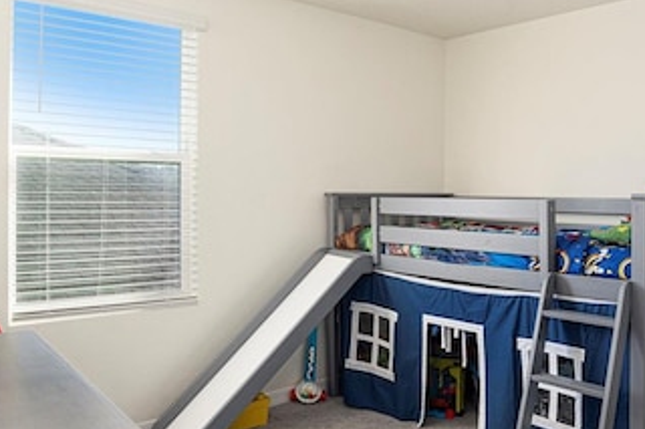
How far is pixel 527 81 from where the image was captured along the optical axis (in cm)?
417

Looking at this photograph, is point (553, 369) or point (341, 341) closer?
point (553, 369)

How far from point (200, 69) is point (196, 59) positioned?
0.19 feet

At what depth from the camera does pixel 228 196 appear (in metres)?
3.80

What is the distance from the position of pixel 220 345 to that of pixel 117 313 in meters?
0.59

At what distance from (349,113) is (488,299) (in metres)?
1.70

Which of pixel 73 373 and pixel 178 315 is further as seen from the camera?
pixel 178 315

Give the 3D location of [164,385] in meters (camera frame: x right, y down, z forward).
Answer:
(-0.79, 0.89, 3.64)

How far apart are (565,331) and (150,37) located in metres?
2.56

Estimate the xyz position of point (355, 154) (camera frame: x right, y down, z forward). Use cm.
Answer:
(23, -40, 430)

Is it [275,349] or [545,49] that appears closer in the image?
[275,349]

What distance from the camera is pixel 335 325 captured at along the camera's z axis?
4.14m

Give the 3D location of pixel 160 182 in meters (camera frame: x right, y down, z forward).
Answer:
(-0.83, -0.18, 3.65)

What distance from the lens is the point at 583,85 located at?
12.5 ft

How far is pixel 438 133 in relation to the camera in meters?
4.77

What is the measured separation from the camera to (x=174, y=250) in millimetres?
3715

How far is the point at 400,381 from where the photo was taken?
3.60 m

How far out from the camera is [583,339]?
2697mm

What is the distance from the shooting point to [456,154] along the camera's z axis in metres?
4.72

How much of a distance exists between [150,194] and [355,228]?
1221 mm

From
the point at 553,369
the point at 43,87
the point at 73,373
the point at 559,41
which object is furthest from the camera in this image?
the point at 559,41

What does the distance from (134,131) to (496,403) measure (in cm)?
227

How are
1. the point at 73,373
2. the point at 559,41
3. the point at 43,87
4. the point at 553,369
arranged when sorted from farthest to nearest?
the point at 559,41 → the point at 43,87 → the point at 553,369 → the point at 73,373
